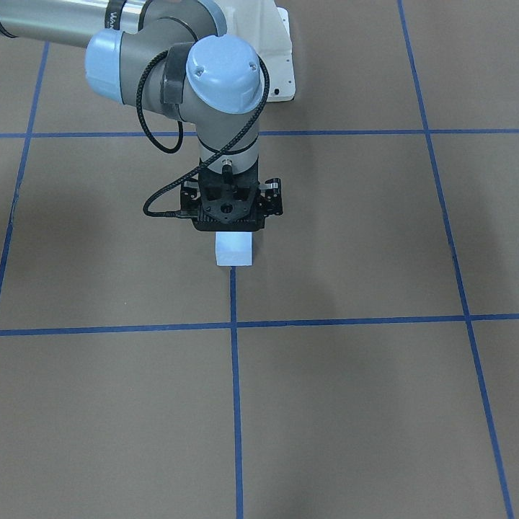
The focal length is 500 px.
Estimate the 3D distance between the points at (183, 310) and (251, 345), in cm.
13.0
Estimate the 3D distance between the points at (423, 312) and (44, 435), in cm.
63.9
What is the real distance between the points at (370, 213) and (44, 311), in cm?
60.2
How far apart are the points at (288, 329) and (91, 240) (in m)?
0.385
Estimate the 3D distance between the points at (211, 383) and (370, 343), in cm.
27.1
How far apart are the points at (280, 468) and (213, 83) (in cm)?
55.5
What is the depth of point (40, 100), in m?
1.007
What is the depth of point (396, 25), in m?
1.144
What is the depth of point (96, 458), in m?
0.741
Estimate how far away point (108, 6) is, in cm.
63.3
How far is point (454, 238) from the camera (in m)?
0.922
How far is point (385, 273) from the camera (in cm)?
88.7
